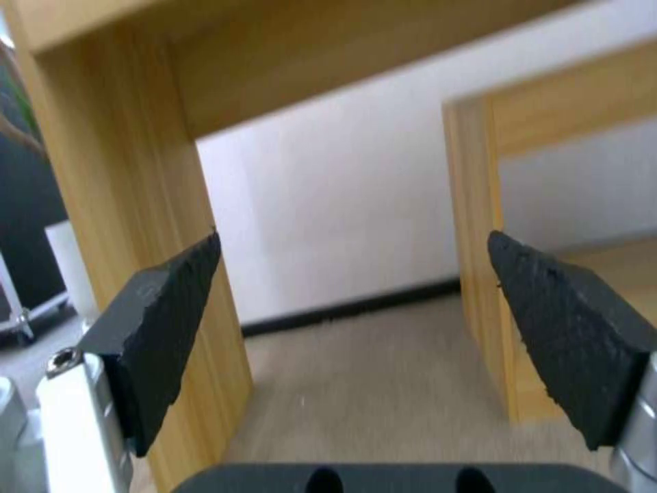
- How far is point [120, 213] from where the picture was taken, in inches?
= 22.5
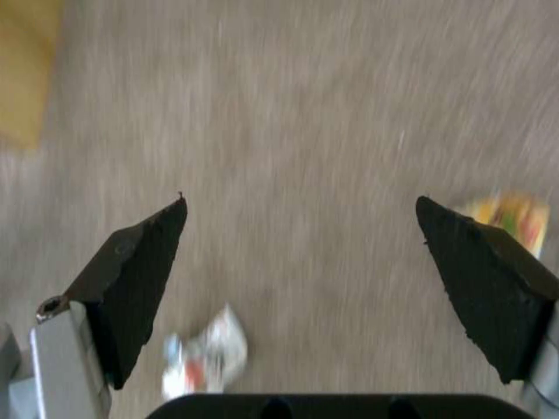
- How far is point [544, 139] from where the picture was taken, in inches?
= 10.0
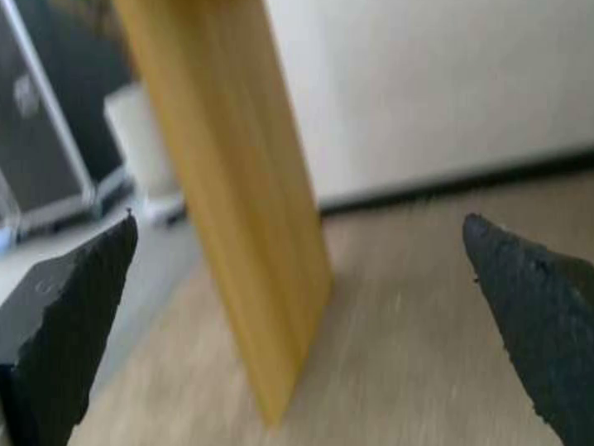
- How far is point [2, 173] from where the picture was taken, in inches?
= 96.7
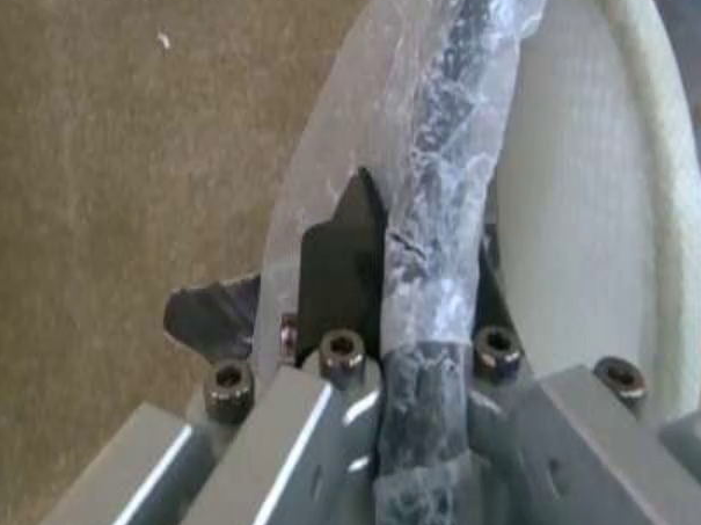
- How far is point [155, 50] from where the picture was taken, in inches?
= 19.3
